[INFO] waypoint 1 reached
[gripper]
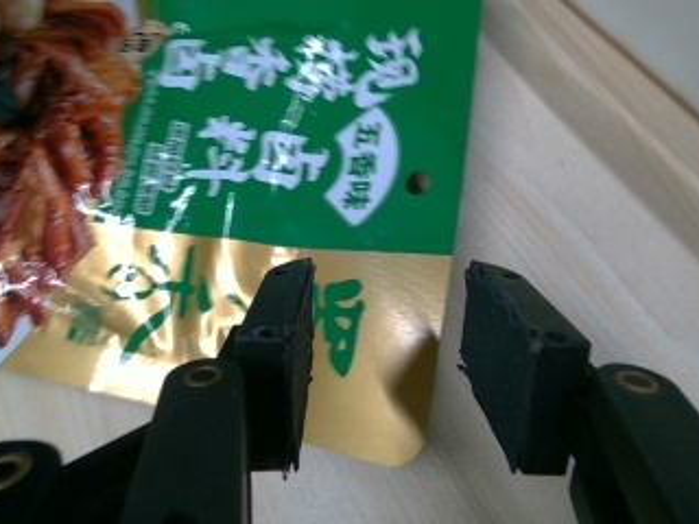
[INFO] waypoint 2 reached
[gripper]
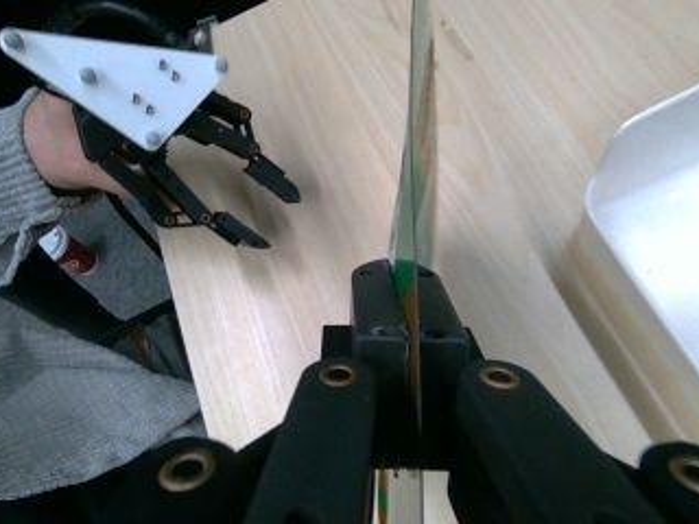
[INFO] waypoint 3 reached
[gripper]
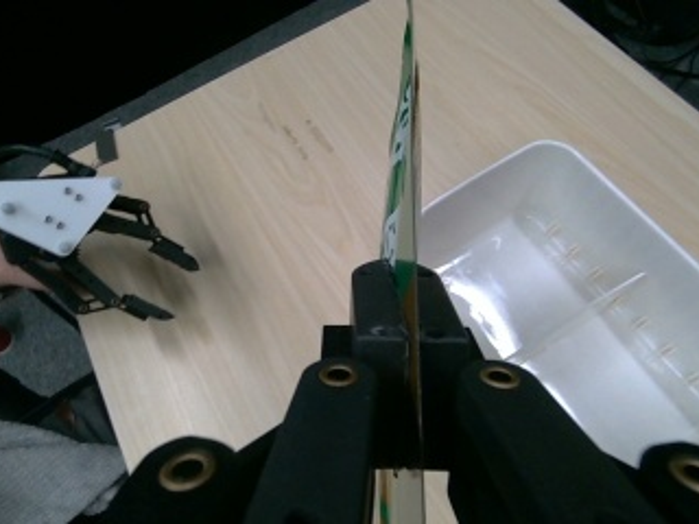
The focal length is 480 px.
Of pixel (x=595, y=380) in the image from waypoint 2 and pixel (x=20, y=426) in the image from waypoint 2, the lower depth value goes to pixel (x=595, y=380) in the image from waypoint 2.
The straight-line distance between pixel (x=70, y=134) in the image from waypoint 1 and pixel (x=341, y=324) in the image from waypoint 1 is 136 mm.
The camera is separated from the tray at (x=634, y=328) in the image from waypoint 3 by 369 mm.
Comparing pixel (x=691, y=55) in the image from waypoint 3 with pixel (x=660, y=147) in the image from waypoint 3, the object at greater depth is pixel (x=691, y=55) in the image from waypoint 3.
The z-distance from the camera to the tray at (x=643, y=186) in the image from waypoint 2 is 309 mm.
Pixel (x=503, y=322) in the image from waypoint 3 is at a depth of 388 mm.
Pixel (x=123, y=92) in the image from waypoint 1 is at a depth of 185 mm.
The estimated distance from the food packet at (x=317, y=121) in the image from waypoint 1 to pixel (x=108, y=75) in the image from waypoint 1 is 93 mm.
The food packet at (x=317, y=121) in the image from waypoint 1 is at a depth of 165 mm.
